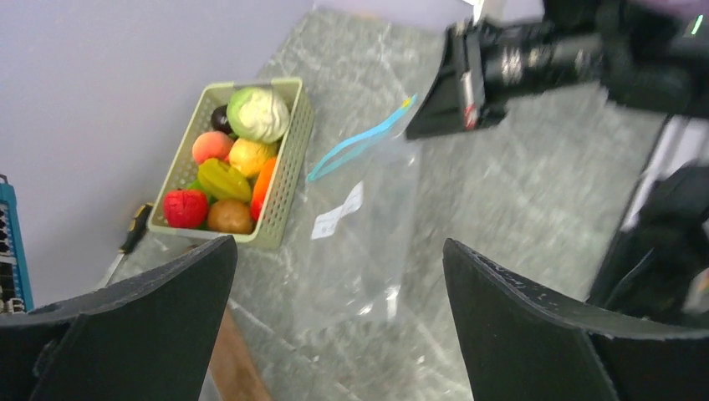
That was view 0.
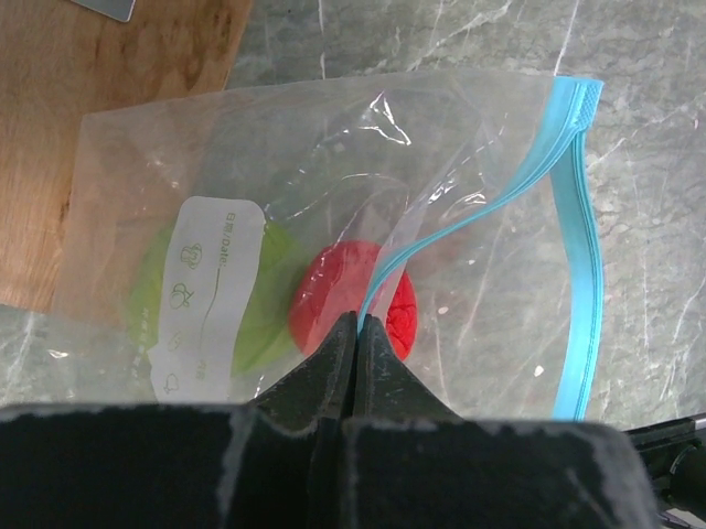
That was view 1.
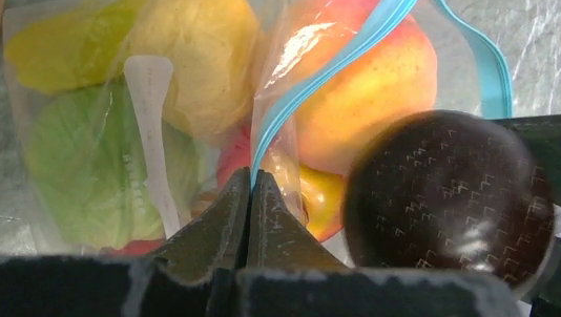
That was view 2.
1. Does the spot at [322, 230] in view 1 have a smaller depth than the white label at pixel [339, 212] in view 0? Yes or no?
yes
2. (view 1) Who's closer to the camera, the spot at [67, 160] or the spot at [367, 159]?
spot at [67, 160]
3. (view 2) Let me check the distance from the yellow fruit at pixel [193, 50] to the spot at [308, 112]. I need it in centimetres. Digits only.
6.3
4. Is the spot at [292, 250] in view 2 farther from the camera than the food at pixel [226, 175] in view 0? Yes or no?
no
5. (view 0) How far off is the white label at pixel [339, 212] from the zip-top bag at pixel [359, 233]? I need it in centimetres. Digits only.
5.2
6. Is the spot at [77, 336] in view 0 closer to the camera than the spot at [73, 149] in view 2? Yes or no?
yes
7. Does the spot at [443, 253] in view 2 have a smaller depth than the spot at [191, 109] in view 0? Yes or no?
yes
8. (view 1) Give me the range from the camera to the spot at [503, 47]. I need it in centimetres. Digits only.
35.0
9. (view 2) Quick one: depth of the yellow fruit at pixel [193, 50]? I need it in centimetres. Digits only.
19.4
